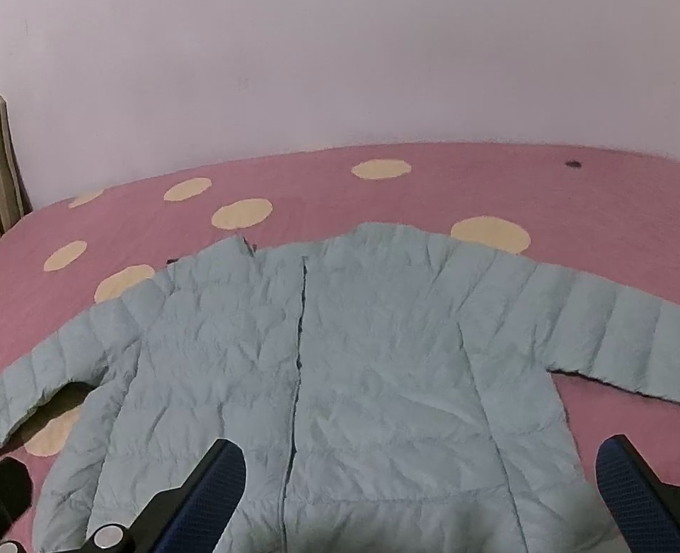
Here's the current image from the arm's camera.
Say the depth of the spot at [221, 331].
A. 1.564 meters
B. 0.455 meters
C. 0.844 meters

B

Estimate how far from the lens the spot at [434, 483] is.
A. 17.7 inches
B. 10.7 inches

B

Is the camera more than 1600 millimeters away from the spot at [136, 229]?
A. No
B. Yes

A

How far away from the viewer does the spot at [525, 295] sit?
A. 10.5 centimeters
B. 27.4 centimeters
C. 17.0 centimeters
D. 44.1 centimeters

D

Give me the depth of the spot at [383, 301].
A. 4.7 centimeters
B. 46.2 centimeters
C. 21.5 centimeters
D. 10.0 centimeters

B

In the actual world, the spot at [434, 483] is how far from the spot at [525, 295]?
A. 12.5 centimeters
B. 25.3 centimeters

B

